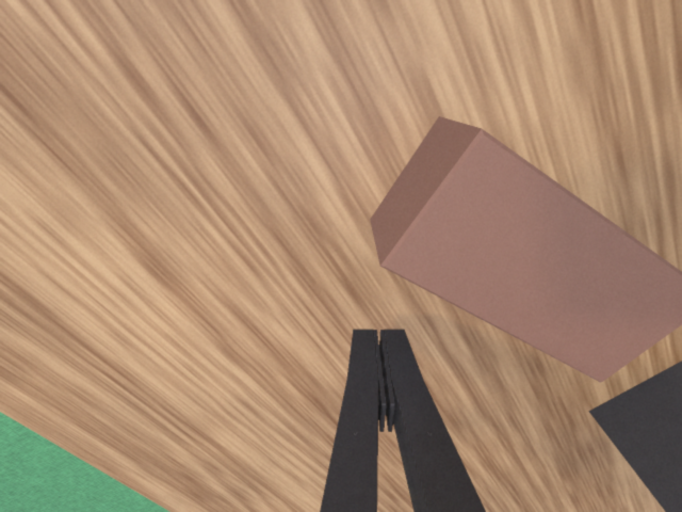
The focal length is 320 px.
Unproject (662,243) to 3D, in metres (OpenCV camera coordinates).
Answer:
(0.113, -0.004, 0.111)

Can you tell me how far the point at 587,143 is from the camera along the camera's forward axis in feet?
0.313

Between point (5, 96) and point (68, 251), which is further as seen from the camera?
point (68, 251)

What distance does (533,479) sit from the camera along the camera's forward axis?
0.181 meters

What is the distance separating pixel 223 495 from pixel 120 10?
0.764 feet

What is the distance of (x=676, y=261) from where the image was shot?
4.51 inches

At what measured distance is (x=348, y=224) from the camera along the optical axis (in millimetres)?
108

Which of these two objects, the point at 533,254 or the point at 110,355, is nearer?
the point at 533,254

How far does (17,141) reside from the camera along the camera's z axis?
0.096 metres

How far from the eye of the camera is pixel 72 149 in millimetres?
97

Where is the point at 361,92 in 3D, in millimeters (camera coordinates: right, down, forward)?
(6, -46, 89)

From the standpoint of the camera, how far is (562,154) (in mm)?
97

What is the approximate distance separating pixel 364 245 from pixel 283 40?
0.212 ft

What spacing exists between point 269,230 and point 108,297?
71mm

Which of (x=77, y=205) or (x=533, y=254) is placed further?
(x=77, y=205)

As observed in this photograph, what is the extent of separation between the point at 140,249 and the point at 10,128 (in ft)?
0.158

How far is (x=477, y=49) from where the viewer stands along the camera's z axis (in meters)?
0.084
